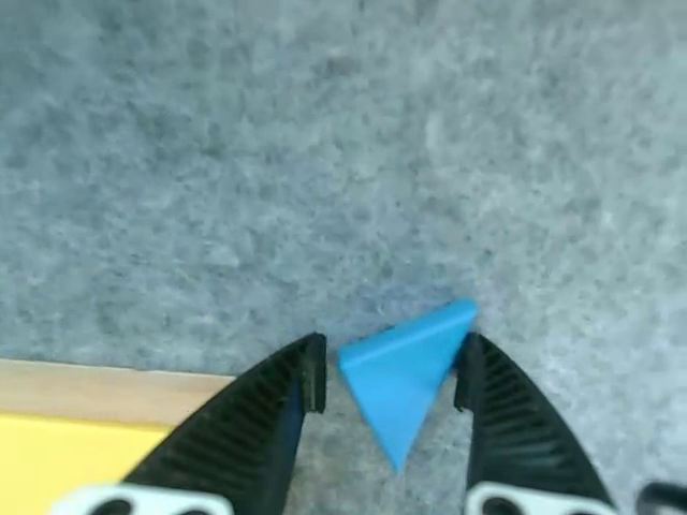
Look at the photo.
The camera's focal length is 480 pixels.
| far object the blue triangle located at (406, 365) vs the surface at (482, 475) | the blue triangle located at (406, 365) |
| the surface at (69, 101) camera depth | 106 millimetres |
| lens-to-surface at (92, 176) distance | 111 millimetres |
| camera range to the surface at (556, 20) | 97 millimetres |
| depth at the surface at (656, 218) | 107 millimetres |
